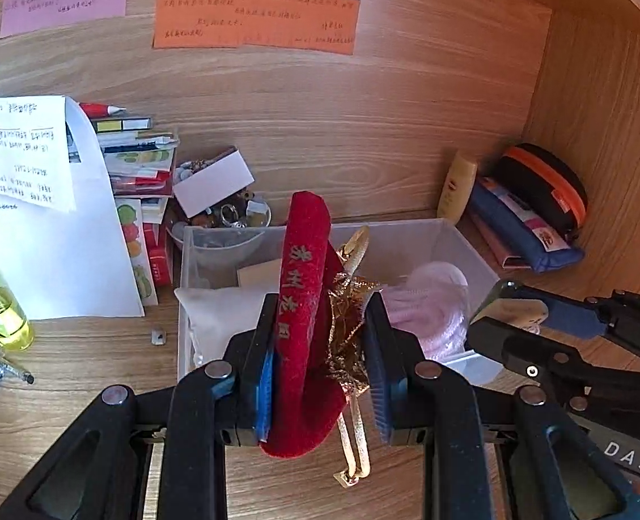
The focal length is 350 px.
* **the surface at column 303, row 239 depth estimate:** 102 millimeters
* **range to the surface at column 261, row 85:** 321 millimeters
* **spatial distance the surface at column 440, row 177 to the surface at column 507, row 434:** 459 millimeters
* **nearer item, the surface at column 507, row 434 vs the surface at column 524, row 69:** The surface at column 507, row 434
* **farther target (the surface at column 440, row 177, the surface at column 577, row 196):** The surface at column 440, row 177
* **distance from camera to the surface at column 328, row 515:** 185 millimeters
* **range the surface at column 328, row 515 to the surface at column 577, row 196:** 440 millimeters
